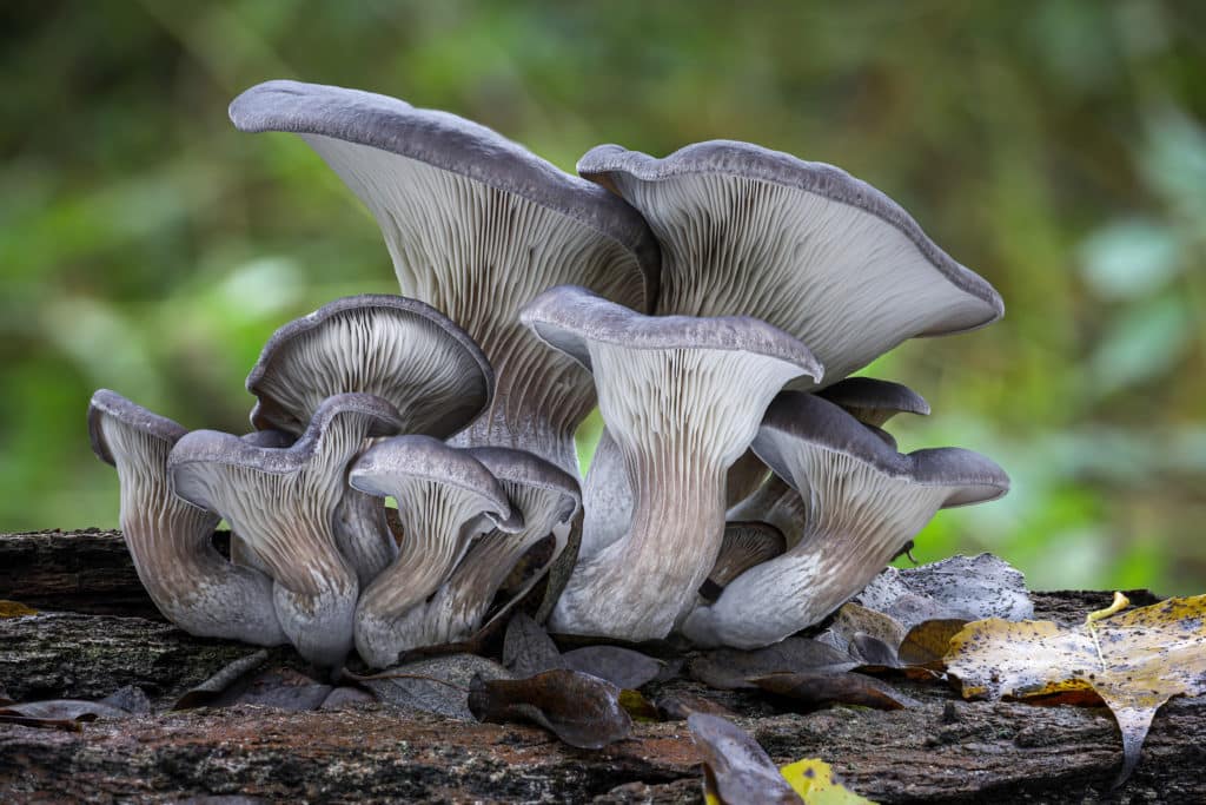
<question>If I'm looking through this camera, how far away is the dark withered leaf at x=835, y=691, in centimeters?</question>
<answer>29.6 cm</answer>
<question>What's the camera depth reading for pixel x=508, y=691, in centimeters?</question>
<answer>27.8 cm</answer>
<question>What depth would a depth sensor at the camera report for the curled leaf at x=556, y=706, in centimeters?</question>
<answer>27.3 cm</answer>
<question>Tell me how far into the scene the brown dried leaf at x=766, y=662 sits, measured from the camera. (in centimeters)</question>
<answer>31.1 cm</answer>
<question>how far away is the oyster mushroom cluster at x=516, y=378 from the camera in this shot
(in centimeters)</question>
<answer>32.2 cm</answer>
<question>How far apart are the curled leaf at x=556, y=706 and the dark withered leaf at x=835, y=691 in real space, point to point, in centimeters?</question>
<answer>5.5 cm</answer>
